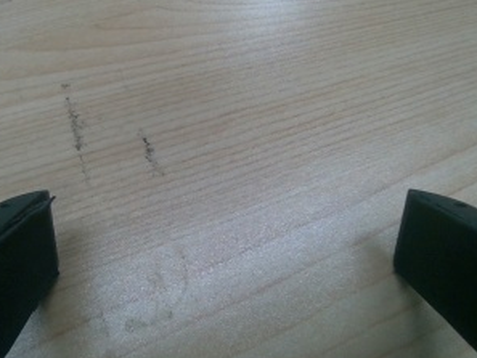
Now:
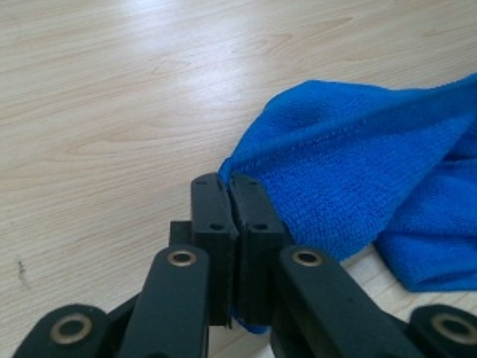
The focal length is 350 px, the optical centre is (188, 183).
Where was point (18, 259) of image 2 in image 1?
[142, 134]
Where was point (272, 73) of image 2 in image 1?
out of view
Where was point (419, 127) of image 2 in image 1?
out of view
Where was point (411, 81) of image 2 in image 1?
out of view
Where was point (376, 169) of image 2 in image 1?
out of view
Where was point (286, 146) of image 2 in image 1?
out of view
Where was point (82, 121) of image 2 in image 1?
out of view
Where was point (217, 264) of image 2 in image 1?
on the gripper
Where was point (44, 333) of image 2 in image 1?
on the gripper
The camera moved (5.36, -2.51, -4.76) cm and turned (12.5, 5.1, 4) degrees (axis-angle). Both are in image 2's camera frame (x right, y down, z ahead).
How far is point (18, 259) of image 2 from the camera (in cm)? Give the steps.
In image 1: (142, 134)
Lens distortion: small
Without the rotation = (142, 134) rotated by (-12.5, -5.1, -4) degrees = (109, 215)
Shift in x = 109 - 18 = 91 px
Pixels from centre = 109 - 188 = -79 px
Depth = (focal length · move right - pixels from centre · move ahead) / shift = (350 · 5.36 - (-79) · (-4.76)) / 91 = (1876 - 376.04) / 91 = 1499.96 / 91 = 16.5 cm
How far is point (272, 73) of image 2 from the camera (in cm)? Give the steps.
In image 1: out of view, so can't triangulate
Estimated depth ≈ 26.1 cm
